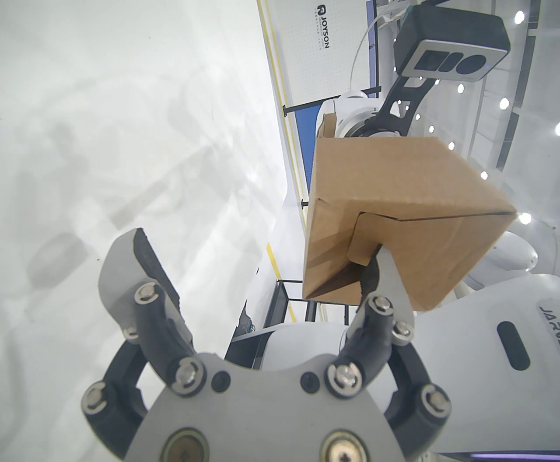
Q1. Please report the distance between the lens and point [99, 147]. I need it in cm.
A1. around 15.2 centimetres

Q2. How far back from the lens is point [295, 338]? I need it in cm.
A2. around 48.8 centimetres

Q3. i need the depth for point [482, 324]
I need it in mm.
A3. around 293 millimetres

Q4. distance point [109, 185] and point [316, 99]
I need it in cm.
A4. around 318.5 centimetres

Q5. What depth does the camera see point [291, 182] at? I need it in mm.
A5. around 3135 millimetres

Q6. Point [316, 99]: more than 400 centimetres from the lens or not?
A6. no

